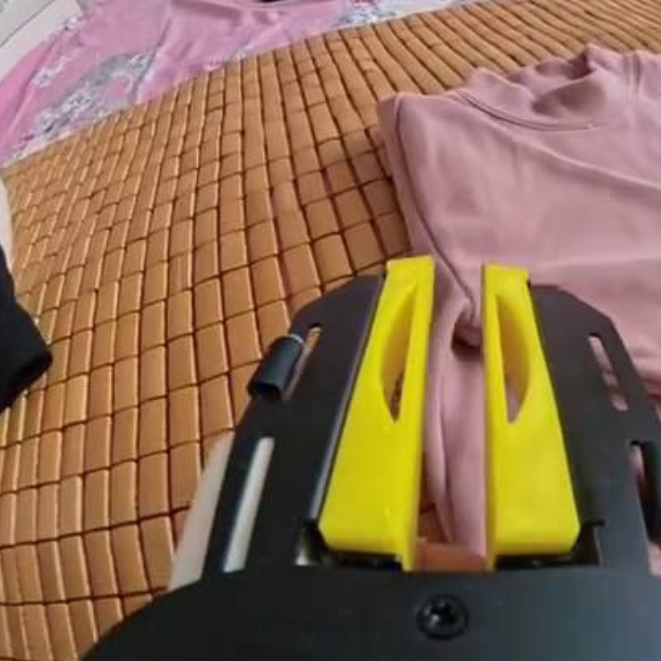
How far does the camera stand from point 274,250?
1.283ft

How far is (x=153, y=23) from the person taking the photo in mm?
1023

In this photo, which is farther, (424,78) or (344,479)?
(424,78)

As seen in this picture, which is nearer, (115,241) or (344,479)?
(344,479)

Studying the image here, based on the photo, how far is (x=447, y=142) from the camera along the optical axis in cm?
34.2

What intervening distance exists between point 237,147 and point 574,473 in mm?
522

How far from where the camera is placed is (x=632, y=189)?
303 millimetres

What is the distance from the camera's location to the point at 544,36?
497 mm

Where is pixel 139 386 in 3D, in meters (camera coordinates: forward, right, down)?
(0.363, -0.156, 0.047)

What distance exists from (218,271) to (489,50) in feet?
1.482

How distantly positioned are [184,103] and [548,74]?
1.708 ft

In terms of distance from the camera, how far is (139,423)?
1.120ft

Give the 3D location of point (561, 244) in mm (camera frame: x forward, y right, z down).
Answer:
(297, 168, -61)

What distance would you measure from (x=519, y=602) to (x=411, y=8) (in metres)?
0.849

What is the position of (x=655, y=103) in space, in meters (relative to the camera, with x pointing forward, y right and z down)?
(0.353, 0.335, -0.238)

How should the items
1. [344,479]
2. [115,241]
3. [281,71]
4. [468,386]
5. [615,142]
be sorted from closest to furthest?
[344,479]
[468,386]
[615,142]
[115,241]
[281,71]

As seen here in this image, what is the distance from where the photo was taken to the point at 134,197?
51.9cm

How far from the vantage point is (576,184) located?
31.7cm

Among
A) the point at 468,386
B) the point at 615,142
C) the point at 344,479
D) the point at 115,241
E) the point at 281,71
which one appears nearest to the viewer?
the point at 344,479

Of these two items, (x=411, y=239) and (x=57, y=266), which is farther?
(x=57, y=266)

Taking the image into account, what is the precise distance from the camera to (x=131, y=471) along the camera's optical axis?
32.0 centimetres

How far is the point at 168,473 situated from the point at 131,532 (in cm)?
5.1

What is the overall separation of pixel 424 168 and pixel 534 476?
31.1 centimetres
